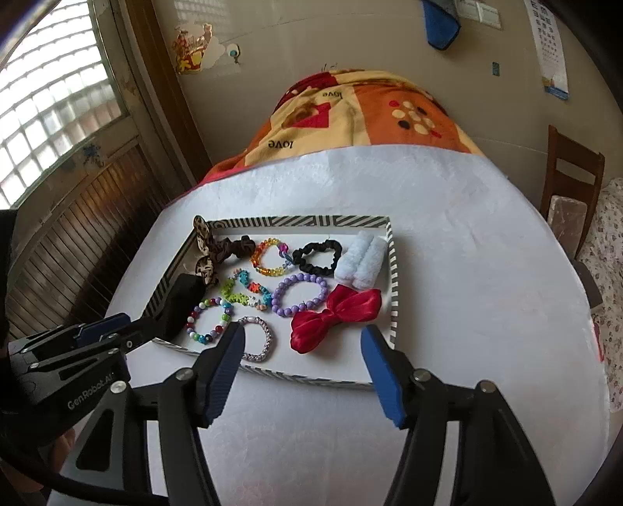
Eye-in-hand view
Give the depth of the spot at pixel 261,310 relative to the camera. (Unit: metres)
0.294

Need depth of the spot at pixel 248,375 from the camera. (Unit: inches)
9.6

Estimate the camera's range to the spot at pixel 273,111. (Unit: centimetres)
63.1

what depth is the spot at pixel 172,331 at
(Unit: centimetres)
28.1

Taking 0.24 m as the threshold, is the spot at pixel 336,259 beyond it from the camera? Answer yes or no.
Yes.

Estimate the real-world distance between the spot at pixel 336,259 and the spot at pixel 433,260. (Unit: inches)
5.5

